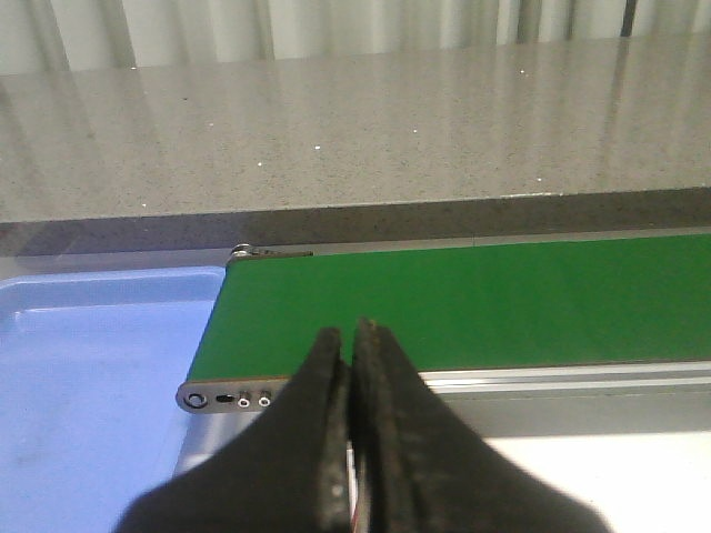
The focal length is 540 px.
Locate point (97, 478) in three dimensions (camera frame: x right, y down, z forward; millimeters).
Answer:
(-183, 167, 387)

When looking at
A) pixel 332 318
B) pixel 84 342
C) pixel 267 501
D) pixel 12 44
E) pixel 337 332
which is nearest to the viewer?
pixel 267 501

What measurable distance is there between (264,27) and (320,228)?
2.249 feet

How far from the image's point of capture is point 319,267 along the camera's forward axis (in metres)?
0.476

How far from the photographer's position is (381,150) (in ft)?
2.092

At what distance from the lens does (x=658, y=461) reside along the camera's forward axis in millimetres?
372

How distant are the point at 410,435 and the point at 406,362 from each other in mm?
25

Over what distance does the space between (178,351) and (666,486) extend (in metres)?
0.394

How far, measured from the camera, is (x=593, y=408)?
1.358 ft

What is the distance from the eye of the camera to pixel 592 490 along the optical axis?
35.9 cm

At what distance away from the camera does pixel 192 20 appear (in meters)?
1.060

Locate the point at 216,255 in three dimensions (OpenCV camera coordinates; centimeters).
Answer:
(-14.4, 1.4, 55.8)

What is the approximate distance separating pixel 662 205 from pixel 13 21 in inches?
45.80

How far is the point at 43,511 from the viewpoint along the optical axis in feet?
1.204

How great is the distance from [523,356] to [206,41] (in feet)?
3.101

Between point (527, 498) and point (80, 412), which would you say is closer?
point (527, 498)

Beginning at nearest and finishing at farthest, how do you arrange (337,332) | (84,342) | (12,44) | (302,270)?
(337,332) → (302,270) → (84,342) → (12,44)

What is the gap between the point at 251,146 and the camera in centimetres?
68.2

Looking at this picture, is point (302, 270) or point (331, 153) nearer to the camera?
point (302, 270)

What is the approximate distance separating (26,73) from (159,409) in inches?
38.64

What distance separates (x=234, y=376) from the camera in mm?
372

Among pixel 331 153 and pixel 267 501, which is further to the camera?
pixel 331 153

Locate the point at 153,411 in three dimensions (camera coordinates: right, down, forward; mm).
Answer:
(-161, 135, 437)
